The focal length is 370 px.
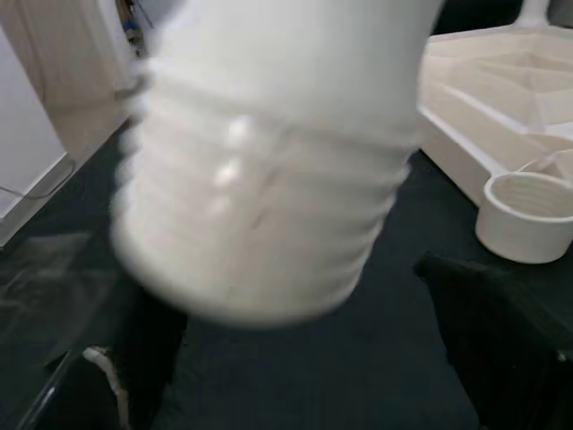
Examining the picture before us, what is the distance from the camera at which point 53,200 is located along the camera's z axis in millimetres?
421

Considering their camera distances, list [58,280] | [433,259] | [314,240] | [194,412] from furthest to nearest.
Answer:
1. [58,280]
2. [194,412]
3. [433,259]
4. [314,240]

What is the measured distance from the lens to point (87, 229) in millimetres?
366

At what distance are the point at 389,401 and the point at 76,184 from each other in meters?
0.431

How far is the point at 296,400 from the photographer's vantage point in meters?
0.196

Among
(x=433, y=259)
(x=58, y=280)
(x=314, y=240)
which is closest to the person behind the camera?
(x=314, y=240)

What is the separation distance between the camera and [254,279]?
65 mm

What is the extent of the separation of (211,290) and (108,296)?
0.019 meters

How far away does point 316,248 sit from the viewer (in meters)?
0.065

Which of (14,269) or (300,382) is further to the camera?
(14,269)

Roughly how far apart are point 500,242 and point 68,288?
33.9 cm

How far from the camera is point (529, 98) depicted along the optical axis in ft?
1.420

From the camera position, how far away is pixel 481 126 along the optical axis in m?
0.393

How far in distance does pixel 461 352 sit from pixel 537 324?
0.91 inches

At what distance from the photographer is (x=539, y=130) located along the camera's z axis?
374 mm

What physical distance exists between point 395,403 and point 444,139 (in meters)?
0.266

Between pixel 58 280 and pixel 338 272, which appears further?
pixel 58 280

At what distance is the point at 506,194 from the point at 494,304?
254 mm

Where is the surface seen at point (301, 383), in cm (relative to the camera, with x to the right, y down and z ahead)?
(0.8, 9.5, 20.4)

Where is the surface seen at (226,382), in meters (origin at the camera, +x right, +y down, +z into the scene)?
(-0.035, 0.096, 0.209)

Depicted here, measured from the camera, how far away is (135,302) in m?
0.063

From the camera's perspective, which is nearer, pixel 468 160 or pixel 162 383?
pixel 162 383

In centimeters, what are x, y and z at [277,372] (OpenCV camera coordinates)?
(-0.6, 9.1, 21.1)
